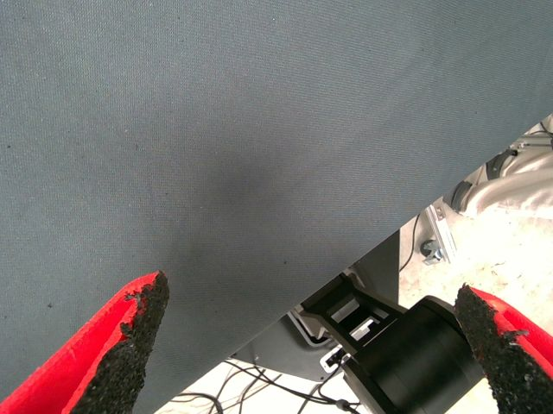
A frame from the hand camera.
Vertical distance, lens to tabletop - 162 millimeters.
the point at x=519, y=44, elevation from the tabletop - 0 millimeters.
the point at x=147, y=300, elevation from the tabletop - 78 millimeters.
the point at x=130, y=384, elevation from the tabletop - 88 millimeters.
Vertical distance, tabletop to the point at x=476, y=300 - 102 millimeters.
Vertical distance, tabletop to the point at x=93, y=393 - 98 millimeters.
